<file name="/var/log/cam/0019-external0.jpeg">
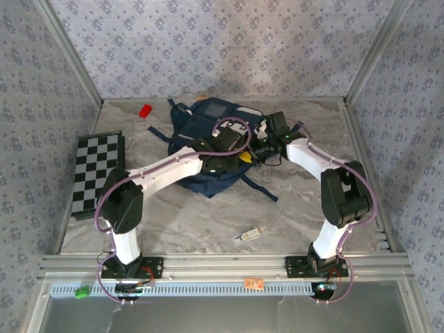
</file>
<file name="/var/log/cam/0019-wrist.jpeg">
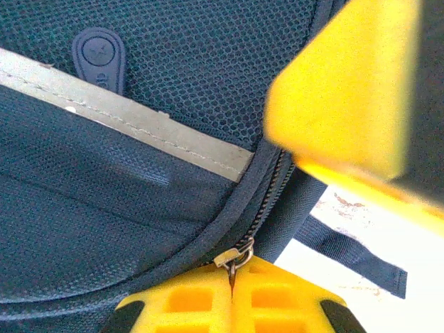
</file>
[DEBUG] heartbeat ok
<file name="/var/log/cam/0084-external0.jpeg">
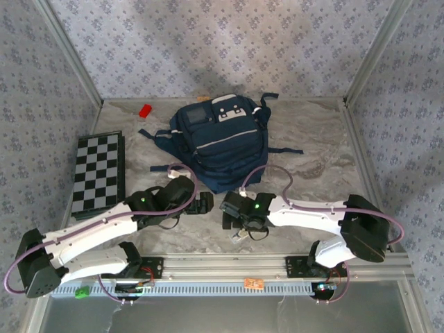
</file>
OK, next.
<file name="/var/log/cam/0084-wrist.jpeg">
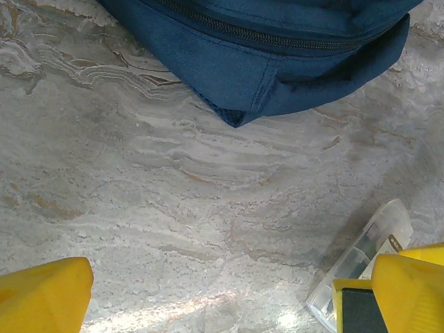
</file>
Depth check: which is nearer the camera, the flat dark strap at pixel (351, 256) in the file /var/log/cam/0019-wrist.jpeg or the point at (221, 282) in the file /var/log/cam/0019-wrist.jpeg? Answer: point at (221, 282) in the file /var/log/cam/0019-wrist.jpeg
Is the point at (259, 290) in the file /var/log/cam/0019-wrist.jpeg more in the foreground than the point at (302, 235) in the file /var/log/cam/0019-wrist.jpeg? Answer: Yep.
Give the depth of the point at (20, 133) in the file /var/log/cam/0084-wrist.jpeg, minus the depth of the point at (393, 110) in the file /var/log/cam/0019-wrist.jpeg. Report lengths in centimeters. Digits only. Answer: 14.5
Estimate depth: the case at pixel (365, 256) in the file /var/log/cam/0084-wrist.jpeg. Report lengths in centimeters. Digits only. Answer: 24.6
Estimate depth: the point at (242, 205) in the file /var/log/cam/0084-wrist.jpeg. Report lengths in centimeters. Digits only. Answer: 22.9
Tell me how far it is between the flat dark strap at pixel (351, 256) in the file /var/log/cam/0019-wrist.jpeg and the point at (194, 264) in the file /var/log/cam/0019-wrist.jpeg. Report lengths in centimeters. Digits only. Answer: 20.5
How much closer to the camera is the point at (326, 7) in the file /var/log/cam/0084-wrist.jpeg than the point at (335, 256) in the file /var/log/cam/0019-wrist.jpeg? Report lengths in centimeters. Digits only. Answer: 7.1
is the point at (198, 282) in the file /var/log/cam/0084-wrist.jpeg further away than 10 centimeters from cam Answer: Yep.
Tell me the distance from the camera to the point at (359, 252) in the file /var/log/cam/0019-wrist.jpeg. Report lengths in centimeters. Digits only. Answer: 23.8
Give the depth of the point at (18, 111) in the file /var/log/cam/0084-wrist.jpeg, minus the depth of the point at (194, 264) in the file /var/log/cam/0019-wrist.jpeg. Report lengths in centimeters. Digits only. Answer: 10.9
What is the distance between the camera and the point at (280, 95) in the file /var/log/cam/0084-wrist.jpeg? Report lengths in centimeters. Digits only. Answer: 18.5
